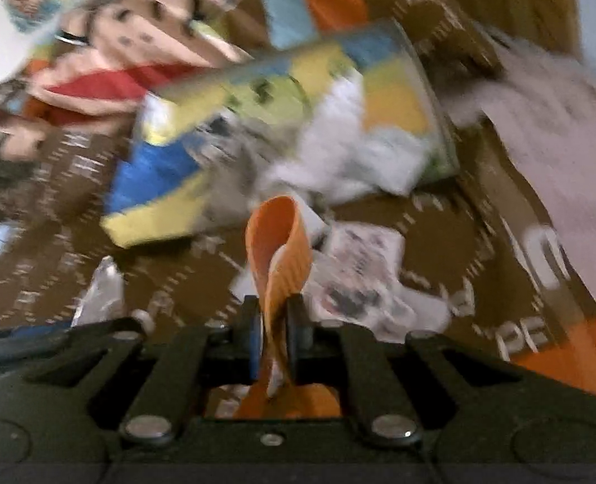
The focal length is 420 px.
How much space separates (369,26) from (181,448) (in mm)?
491

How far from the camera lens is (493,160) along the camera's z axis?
0.31 meters

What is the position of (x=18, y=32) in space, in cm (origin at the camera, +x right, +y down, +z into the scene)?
(-104.9, -78.2, 122.2)

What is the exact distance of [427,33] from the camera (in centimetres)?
42.4

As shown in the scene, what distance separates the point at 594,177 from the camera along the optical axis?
0.817 ft

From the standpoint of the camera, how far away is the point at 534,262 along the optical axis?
0.21m

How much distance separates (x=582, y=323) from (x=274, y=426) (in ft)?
0.57

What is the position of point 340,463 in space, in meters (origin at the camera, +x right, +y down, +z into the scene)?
(0.006, 0.030, 0.052)

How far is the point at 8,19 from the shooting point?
1195 millimetres

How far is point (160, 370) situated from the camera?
0.250 ft

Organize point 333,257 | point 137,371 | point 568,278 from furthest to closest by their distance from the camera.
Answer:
point 333,257 > point 568,278 > point 137,371

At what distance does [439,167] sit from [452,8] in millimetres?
254

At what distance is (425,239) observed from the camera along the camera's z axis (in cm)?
25.5

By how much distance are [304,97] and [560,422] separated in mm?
420

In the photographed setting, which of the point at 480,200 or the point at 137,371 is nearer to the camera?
the point at 137,371

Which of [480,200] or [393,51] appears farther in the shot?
[393,51]

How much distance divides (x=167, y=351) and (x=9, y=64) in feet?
5.79

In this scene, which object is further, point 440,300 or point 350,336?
point 440,300

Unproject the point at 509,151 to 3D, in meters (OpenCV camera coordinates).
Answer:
(0.175, -0.073, 0.320)

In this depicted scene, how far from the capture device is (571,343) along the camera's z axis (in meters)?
0.16

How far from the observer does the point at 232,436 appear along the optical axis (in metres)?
0.06

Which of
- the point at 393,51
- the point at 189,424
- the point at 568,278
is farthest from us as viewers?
the point at 393,51

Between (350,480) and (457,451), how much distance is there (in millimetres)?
16
